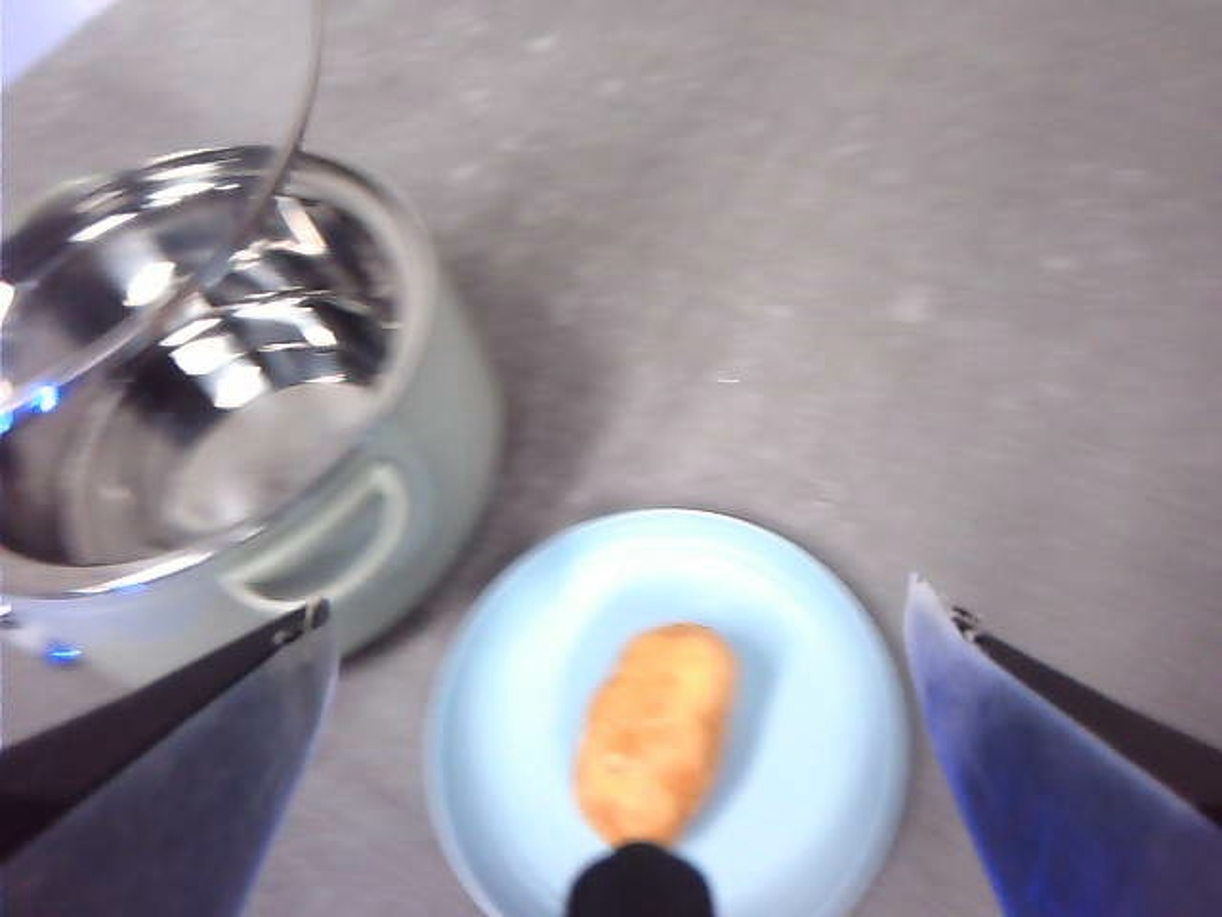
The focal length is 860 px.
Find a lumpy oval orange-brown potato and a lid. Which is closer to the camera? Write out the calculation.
Lumpy oval orange-brown potato: at (655, 721), depth ≈ 33.5 cm
Lid: at (117, 86), depth ≈ 69.8 cm
Compare the depths: 33.5 < 69.8
Closer to the camera: lumpy oval orange-brown potato
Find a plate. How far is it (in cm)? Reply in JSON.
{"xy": [791, 835], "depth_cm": 35.8}
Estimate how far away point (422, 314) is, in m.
0.363
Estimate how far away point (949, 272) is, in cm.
49.7
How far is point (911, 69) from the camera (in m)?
0.588
